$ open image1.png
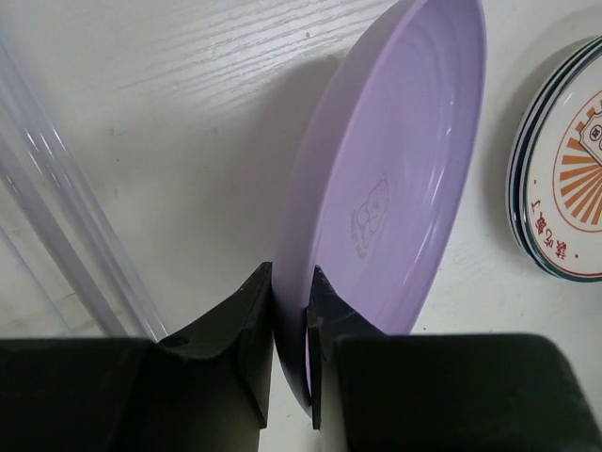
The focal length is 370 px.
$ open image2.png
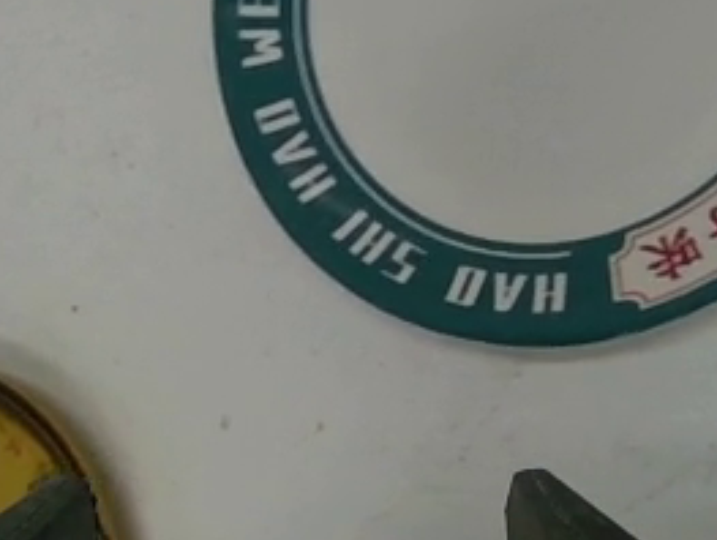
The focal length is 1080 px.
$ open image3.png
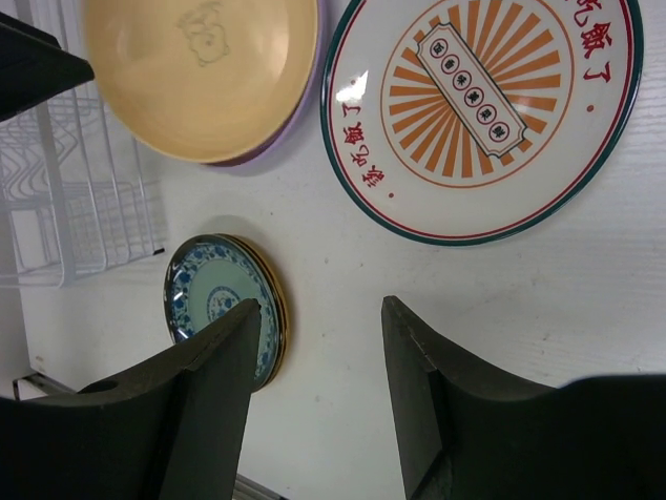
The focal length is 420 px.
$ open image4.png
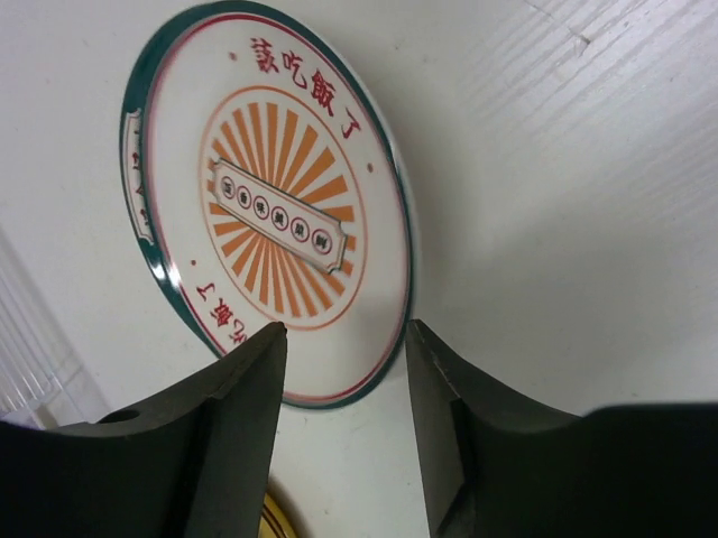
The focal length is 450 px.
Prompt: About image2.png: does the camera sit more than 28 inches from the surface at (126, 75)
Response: no

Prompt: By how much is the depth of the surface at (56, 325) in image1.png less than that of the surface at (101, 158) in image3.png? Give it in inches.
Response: 11.4 inches

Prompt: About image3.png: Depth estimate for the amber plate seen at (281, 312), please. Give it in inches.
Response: 13.5 inches

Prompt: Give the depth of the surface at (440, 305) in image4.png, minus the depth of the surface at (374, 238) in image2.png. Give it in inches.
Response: -3.3 inches

